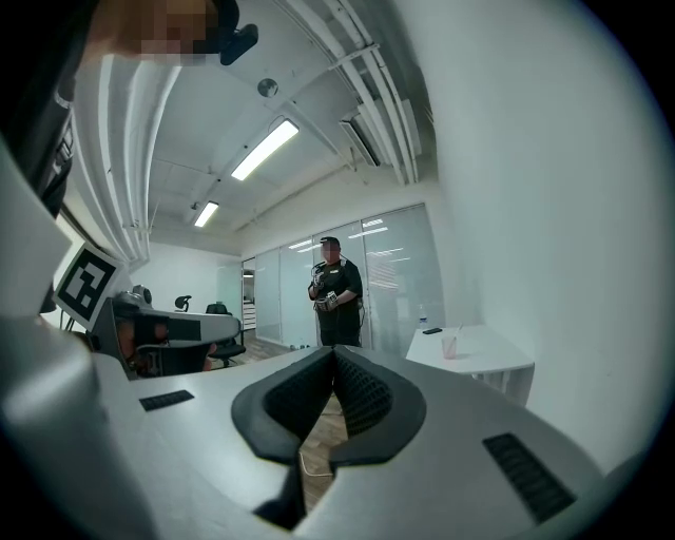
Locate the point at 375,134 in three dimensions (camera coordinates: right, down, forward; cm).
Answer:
(46.4, -153.1, 151.5)

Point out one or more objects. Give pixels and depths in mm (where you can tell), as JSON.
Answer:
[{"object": "cup", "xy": [451, 344], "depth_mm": 638}, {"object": "table", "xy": [479, 360]}]

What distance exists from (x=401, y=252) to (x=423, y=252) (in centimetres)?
32.8

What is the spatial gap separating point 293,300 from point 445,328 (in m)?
2.871

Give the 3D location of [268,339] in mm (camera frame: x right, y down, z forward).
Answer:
(-1734, 1883, 3675)

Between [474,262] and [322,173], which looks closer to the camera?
[474,262]

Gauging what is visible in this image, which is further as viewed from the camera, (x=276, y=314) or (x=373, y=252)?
(x=276, y=314)

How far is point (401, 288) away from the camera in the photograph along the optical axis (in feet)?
7.347

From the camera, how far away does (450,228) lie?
1918mm

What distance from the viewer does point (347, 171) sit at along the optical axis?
9.867 ft

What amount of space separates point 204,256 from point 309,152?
418.8 cm

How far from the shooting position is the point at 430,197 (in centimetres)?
211.1

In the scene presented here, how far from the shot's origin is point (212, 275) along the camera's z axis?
4.075 m

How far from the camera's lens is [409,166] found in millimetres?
1894

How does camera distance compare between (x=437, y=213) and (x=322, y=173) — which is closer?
(x=437, y=213)

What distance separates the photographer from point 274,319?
3620mm

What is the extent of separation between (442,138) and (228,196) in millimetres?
4109

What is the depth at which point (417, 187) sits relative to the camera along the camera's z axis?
88.04 inches
